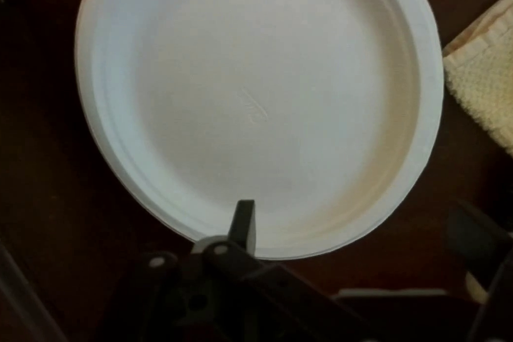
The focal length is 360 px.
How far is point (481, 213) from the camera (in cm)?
13.9
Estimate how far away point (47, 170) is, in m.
0.265
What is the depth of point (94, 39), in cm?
24.9
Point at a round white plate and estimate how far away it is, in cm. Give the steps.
Position in the image: (274, 111)
Edges: (88, 124), (439, 124)
Span in the image = 439 − 88 = 351 px
Physical span ≈ 25.5 cm
Distance from the camera = focal length × physical span / span in the image = 360 × 25.5 / 351 = 26.2 cm
